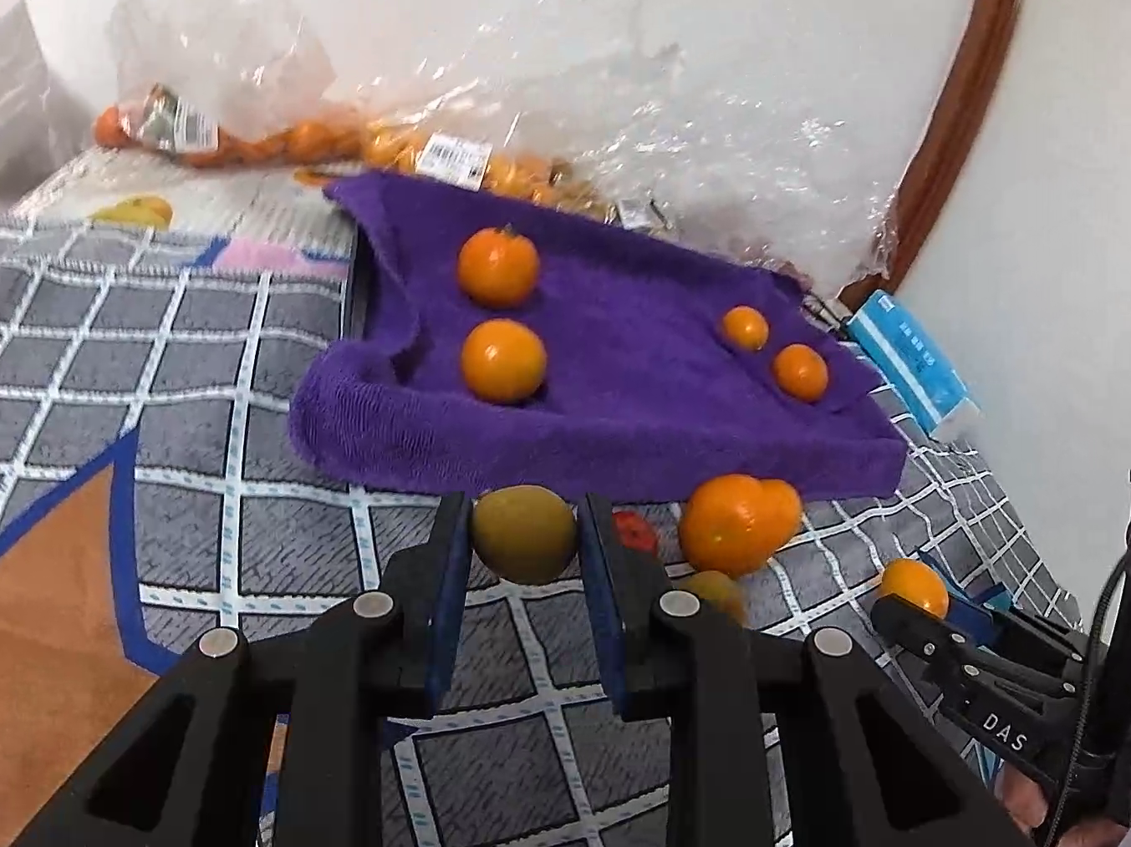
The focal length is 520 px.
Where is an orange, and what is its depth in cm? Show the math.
Position in the image: (501, 352)
Edges: (461, 361), (546, 361)
Size in pixels = 546 - 461 = 85 px
Actual size ≈ 3.4 cm
Distance = focal length × actual size / size in pixels = 520 × 3.4 / 85 = 20.8 cm
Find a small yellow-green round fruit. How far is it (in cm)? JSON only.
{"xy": [524, 529], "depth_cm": 10.7}
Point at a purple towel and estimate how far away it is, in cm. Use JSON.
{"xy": [622, 382], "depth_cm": 25.9}
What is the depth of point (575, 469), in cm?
17.6
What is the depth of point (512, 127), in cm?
39.1
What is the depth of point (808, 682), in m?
0.059
